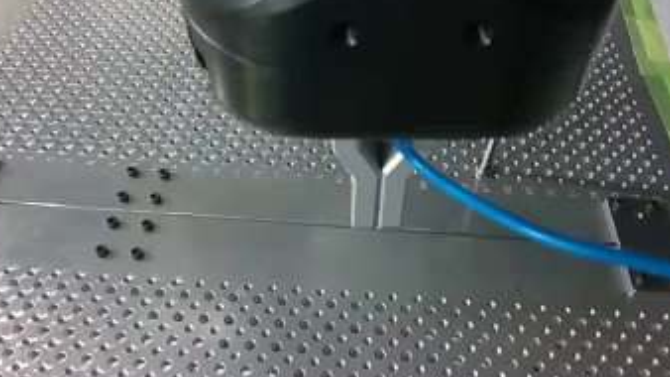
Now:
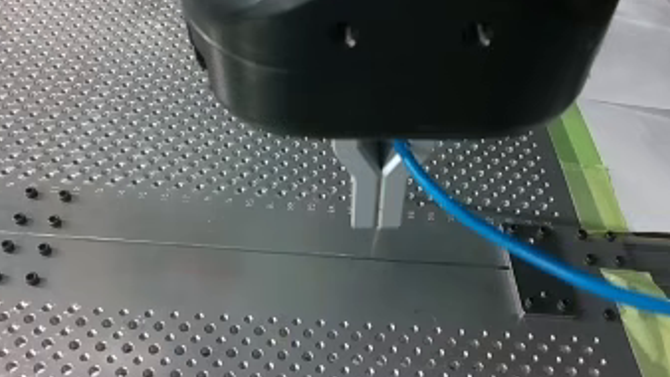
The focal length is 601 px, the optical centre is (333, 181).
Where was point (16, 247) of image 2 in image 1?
[121, 223]
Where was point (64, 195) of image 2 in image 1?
[163, 173]
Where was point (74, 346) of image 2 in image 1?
[178, 318]
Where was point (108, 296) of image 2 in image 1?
[208, 270]
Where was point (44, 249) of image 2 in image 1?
[147, 225]
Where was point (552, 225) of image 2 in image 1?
[661, 199]
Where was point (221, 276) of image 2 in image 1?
[315, 252]
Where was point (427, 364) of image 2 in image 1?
[531, 342]
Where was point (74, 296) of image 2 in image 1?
[177, 270]
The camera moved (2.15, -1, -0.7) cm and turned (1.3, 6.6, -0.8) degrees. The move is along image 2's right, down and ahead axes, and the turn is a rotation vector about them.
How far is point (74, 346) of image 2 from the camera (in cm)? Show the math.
Match in image 1: (178, 318)
Lens distortion: small
Corrected for the turn = (178, 318) rotated by (-1.3, -6.6, 0.8) degrees = (98, 335)
Parallax in x = 98 − 74 = 24 px
Pixels from centre = 98 − 333 = -235 px
Depth = (focal length × move right − pixels from centre × move ahead) ÷ parallax = (601 × 2.15 − (-235) × (-0.7)) ÷ 24 = (1292.15 − 164.5) ÷ 24 = 1127.65 ÷ 24 = 47.0 cm
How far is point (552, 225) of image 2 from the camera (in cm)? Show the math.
Match in image 1: (661, 199)
Lens distortion: small
Corrected for the turn = (661, 199) rotated by (-1.3, -6.6, 0.8) degrees = (576, 215)
Parallax in x = 576 − 552 = 24 px
Pixels from centre = 576 − 333 = 243 px
Depth = (focal length × move right − pixels from centre × move ahead) ÷ parallax = (601 × 2.15 − 243 × (-0.7)) ÷ 24 = (1292.15 − (-170.1)) ÷ 24 = 1462.25 ÷ 24 = 60.9 cm
